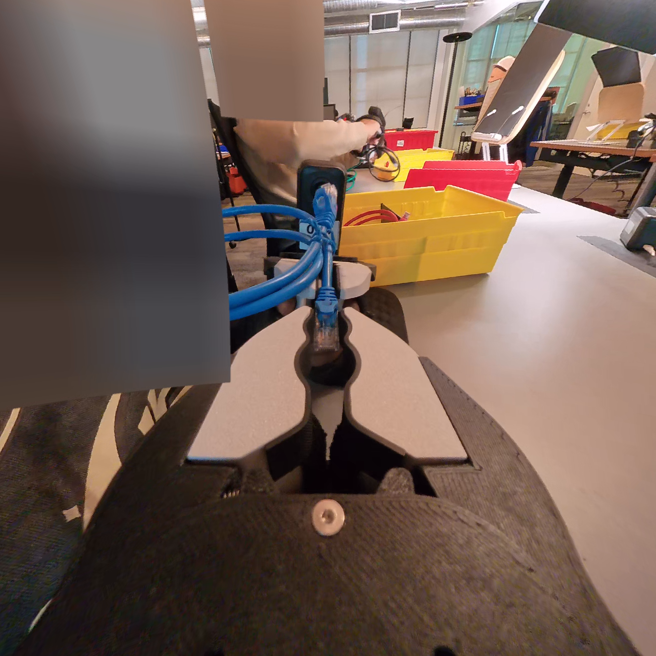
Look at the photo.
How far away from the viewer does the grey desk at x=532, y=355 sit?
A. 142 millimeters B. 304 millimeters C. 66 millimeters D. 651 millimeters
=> B.
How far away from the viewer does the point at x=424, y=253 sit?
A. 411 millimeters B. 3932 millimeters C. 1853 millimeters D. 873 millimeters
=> A.
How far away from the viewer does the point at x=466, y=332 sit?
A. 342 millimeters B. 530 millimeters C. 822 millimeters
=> A.
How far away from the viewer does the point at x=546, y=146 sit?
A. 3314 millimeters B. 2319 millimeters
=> B.
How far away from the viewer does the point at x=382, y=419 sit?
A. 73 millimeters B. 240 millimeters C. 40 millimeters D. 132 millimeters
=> A.
